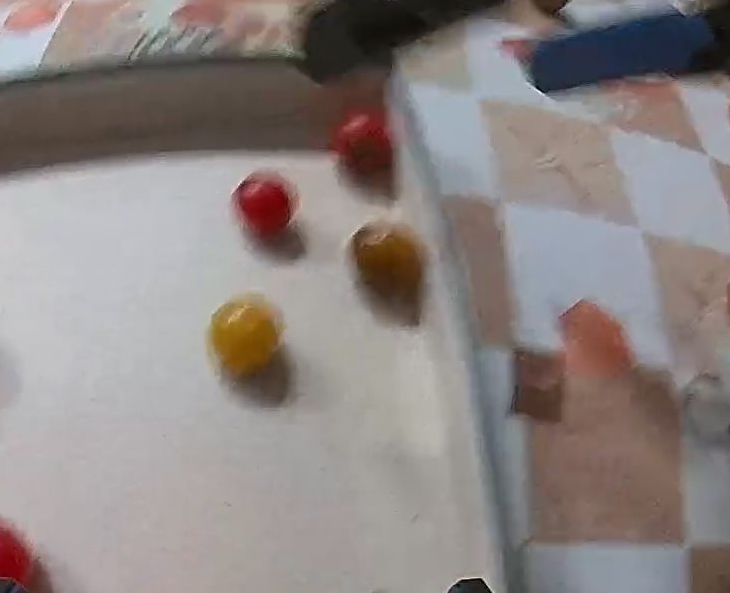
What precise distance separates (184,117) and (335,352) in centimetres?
11.1

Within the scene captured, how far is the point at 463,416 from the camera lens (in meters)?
0.165

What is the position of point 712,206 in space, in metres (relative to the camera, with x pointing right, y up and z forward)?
(0.172, 0.051, 0.268)

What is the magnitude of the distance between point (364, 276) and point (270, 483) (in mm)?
76

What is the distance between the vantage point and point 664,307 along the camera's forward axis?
0.229 meters

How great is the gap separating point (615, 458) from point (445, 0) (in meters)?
0.159

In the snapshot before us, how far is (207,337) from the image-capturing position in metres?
0.184

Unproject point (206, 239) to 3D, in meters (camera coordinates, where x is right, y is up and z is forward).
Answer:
(-0.053, 0.020, 0.203)

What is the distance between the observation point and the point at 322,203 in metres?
0.220

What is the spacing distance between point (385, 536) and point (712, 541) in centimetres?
12.5

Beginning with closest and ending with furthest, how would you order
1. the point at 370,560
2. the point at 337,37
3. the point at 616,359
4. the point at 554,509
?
the point at 337,37, the point at 370,560, the point at 554,509, the point at 616,359

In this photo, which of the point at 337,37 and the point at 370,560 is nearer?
the point at 337,37

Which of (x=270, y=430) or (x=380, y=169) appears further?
(x=380, y=169)

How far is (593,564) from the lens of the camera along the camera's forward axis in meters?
0.174

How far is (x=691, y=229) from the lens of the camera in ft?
0.839

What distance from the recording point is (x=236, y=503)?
15.9cm

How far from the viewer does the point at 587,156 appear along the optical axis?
0.263 metres
